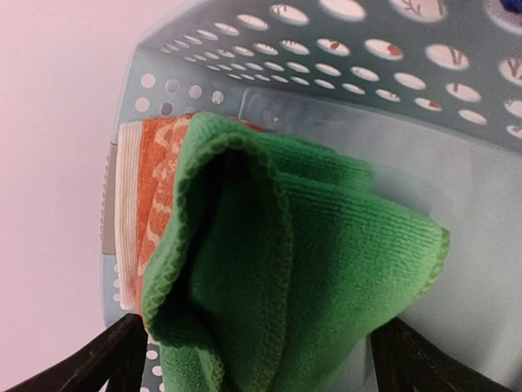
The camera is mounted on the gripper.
Q: What's the left-right separation from the fingertips to the green towel at pixel (278, 265) (m)? Answer in JSON. Use signs: + is right.
A: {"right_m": 0.004}
Q: how far left-right is the cloth at pixel (129, 135) relative to the hand
I need it in m. Answer in JSON. Positive means right.
A: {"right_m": -0.074}
Q: From the gripper's perspective, how far above or below its aim is the cloth at pixel (129, 135) (m)? Answer in JSON. Positive means down.
A: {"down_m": -0.054}
Q: Does the TCP fall short of the cloth at pixel (129, 135) after 0.2 m along its heading? Answer in JSON.
A: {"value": false}
